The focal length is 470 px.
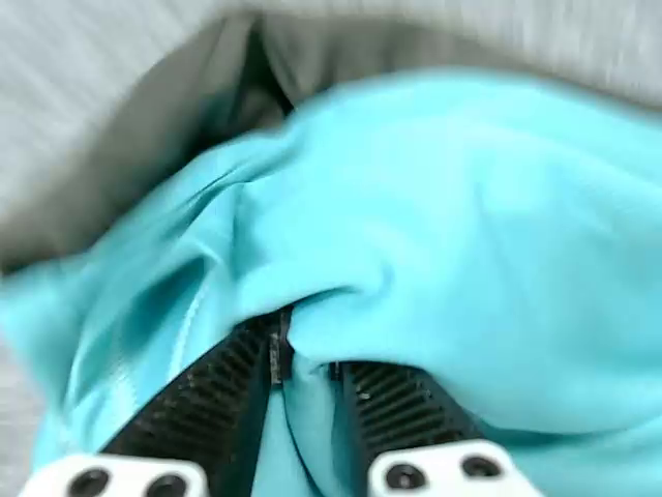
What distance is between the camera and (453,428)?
90mm

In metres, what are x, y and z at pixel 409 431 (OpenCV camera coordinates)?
(0.017, 0.036, 0.090)

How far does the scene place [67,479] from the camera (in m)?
0.071

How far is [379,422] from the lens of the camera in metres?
0.093

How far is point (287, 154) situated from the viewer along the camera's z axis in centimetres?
15.1

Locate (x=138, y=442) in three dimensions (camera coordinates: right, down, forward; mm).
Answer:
(-32, 35, 83)

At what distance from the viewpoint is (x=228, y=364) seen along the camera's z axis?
0.349ft

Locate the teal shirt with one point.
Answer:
[465, 228]

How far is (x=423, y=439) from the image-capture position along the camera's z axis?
0.284 ft

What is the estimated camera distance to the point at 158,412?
3.56 inches

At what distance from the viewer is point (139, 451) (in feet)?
0.265
